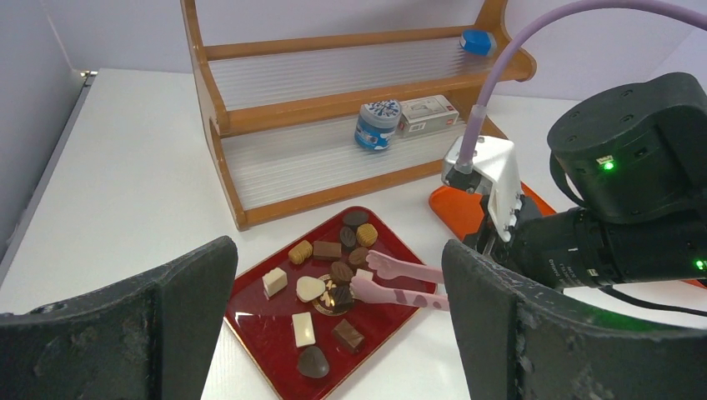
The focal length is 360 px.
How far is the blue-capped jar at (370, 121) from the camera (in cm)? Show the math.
Physical size ≈ 6.2 cm
Opposite edges: (357, 119), (396, 127)
Apparent size = sqrt((396 - 357)^2 + (127 - 119)^2) = 40 px
Depth = focal length * physical size / apparent size = 360 * 6.2 / 40 = 55.8 cm
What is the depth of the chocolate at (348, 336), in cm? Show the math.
Physical size ≈ 3.5 cm
Opposite edges: (336, 325), (359, 347)
Apparent size = sqrt((359 - 336)^2 + (347 - 325)^2) = 32 px
Depth = focal length * physical size / apparent size = 360 * 3.5 / 32 = 39.4 cm
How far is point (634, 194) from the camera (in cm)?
19.5
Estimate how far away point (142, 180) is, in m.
0.50
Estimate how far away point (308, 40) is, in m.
0.50
